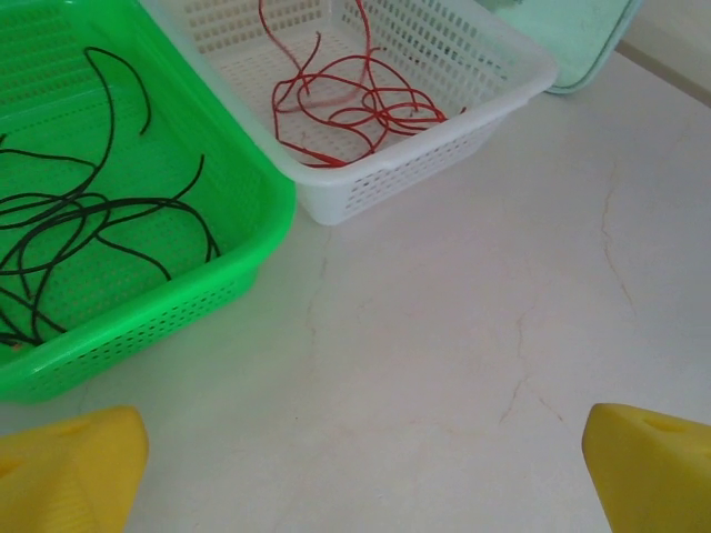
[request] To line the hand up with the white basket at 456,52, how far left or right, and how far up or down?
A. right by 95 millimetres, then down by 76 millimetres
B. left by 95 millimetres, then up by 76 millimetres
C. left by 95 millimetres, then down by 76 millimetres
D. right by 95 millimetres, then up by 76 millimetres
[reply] D
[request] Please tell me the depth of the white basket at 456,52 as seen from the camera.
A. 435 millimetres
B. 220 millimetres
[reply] A
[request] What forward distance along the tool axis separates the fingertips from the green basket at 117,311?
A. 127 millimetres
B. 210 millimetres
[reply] A
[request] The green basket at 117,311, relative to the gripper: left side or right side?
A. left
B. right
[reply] A
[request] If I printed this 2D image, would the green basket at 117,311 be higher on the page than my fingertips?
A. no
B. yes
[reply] B
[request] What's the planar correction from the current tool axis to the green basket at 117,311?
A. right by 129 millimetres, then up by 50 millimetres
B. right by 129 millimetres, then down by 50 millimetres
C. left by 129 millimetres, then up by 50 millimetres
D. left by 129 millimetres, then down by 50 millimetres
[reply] D
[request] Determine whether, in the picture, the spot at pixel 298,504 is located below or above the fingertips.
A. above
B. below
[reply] B
